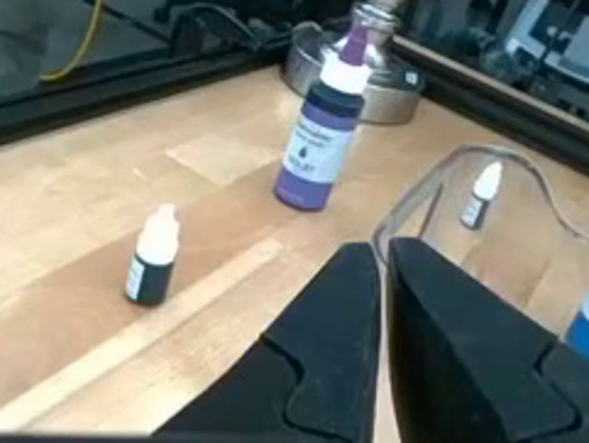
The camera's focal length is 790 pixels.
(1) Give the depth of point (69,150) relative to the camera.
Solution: Approx. 18.8 inches.
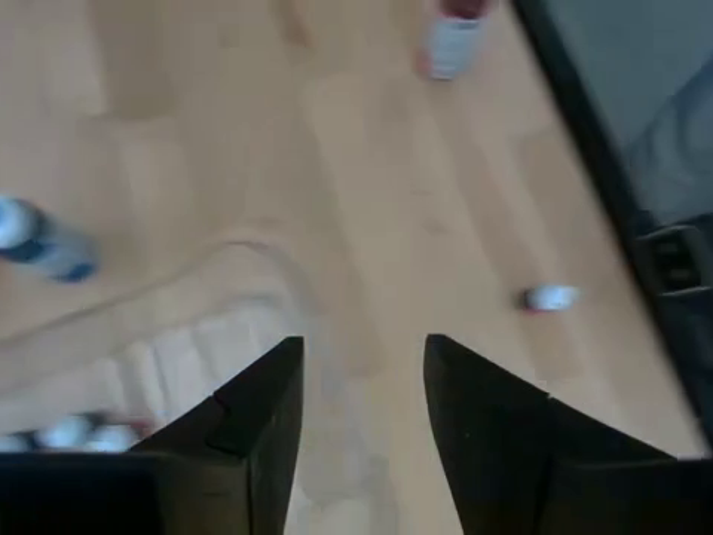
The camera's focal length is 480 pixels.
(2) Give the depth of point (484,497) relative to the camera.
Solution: Approx. 3.0 inches.
